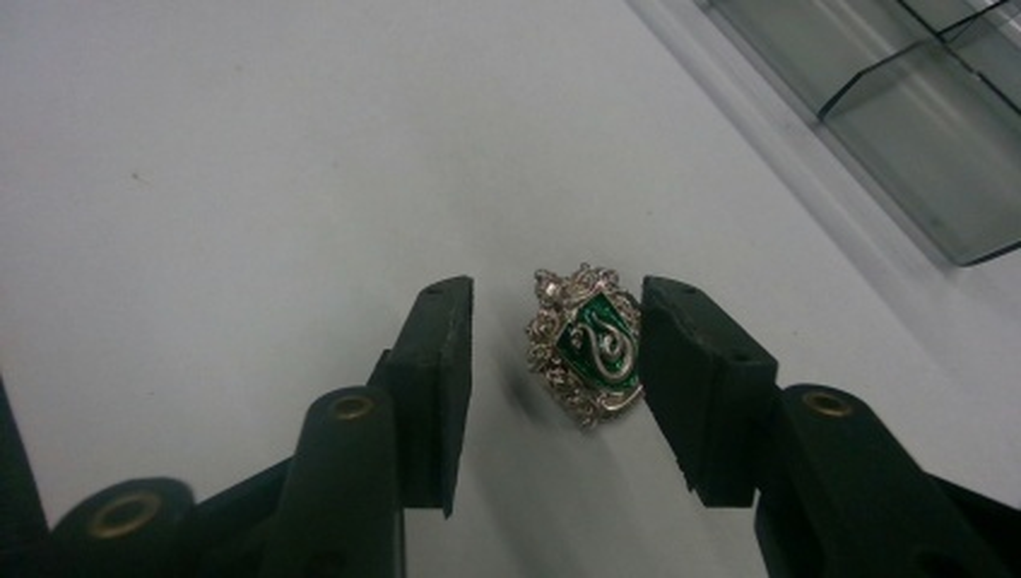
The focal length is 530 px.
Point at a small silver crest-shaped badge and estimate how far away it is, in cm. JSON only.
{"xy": [583, 331], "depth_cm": 12.1}
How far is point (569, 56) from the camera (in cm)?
17.0
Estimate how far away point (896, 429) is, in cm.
13.6
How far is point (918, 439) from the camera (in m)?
0.136
